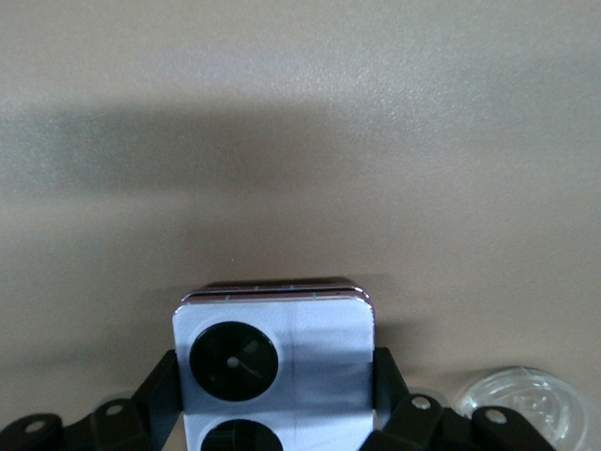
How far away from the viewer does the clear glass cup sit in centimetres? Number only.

15.7

